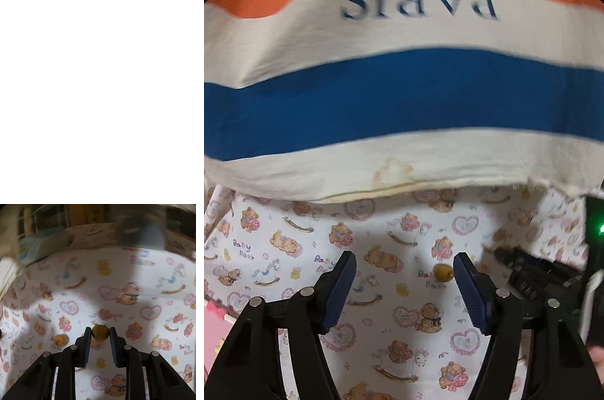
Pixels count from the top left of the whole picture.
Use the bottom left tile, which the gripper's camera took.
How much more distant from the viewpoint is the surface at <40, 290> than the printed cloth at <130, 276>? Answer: 4.4 cm
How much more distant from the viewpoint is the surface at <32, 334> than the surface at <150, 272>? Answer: 9.1 cm
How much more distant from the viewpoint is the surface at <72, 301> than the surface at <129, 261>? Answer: 5.4 cm
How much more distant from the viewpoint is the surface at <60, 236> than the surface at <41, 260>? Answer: 2.8 cm
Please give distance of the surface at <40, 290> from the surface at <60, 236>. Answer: 11.4 cm
